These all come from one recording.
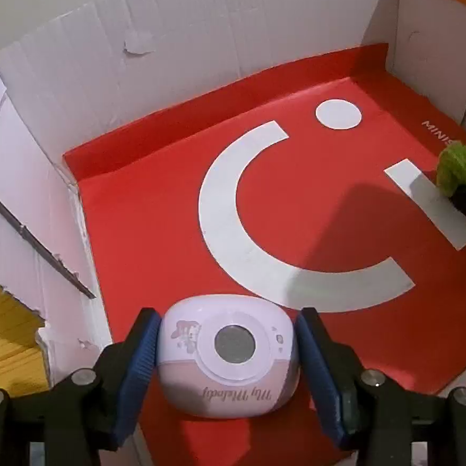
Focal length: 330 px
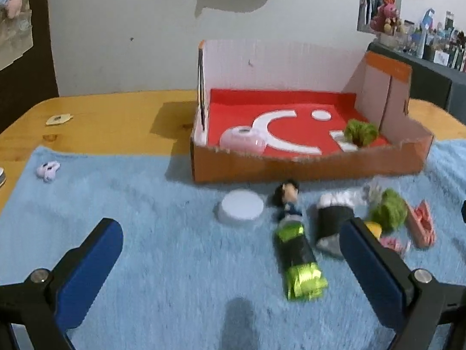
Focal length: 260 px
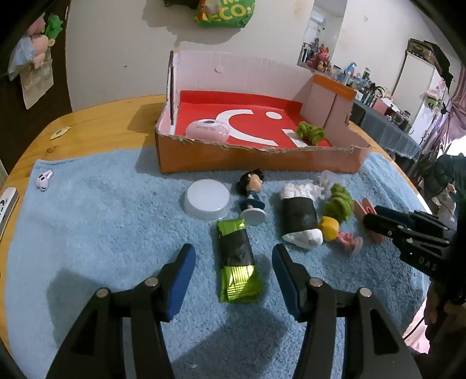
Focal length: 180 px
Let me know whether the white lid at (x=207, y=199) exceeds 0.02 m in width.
Yes.

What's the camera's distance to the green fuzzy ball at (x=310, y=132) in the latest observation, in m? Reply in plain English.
It's roughly 0.237 m from the lens.

